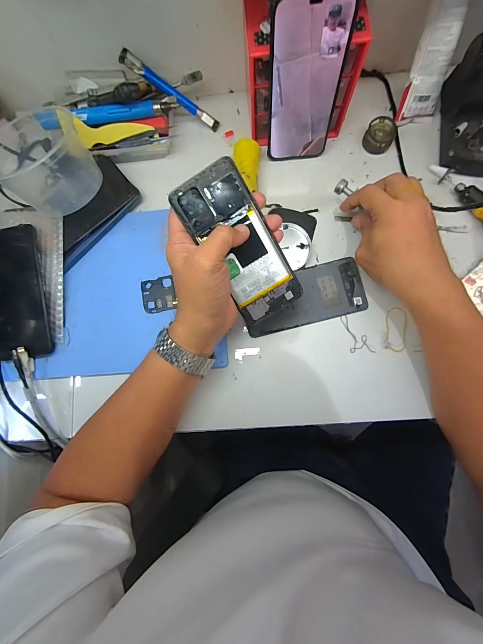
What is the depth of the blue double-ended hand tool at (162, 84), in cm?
36.9
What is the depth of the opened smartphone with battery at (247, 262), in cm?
27.8
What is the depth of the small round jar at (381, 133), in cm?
37.1
